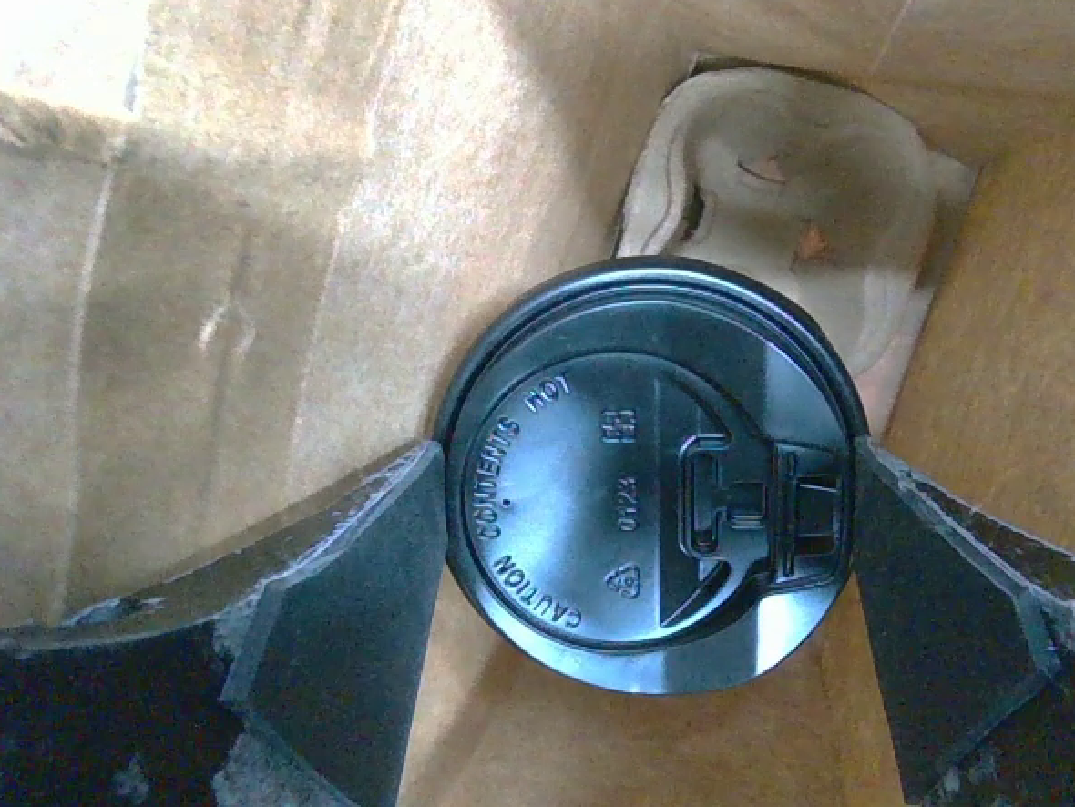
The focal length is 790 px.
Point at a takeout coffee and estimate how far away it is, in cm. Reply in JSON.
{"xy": [645, 480], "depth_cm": 14.2}
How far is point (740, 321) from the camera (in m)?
0.14
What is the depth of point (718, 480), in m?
0.14
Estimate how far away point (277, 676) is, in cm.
7.5
